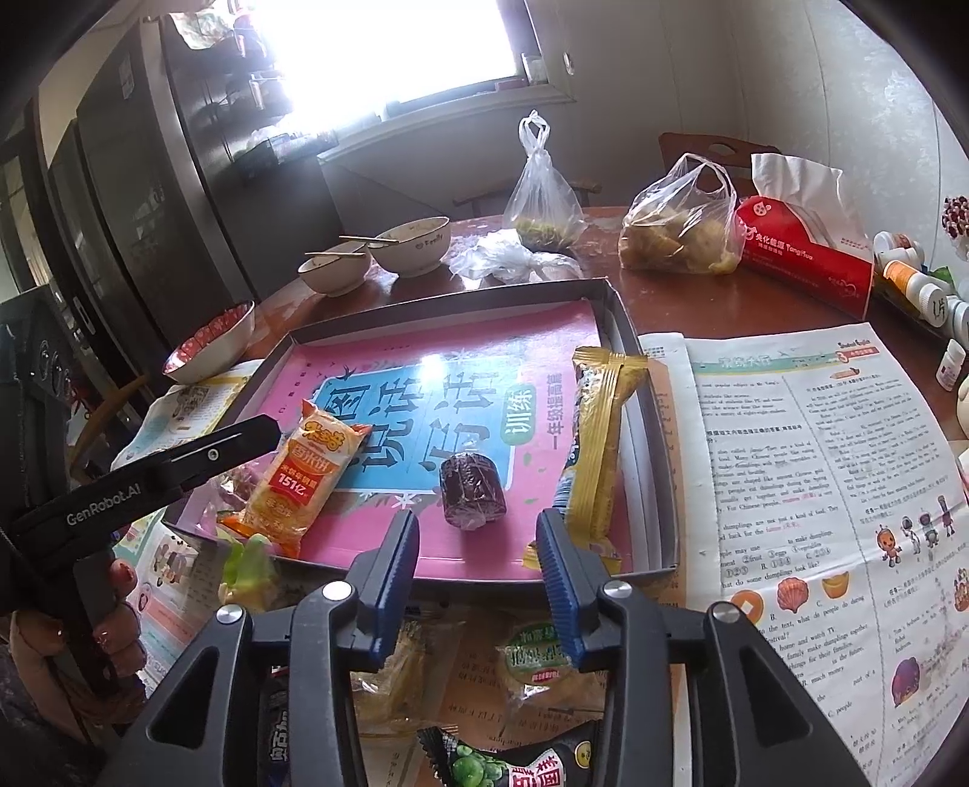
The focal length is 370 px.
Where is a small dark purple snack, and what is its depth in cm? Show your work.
Pixel: (473, 489)
Edges: (462, 452), (478, 528)
Apparent size = sqrt((478 - 462)**2 + (528 - 452)**2) = 78 px
Real size ~ 3.6 cm
Depth = focal length * real size / apparent size = 370 * 3.6 / 78 = 17.1 cm
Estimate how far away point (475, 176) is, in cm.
106.9
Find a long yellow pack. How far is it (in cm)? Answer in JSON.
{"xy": [597, 436], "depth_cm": 14.9}
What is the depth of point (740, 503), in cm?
15.4
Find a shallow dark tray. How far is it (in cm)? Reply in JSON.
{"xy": [612, 303], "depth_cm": 24.9}
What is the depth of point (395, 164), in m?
1.048
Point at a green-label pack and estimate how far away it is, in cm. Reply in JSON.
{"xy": [536, 657], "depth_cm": 11.3}
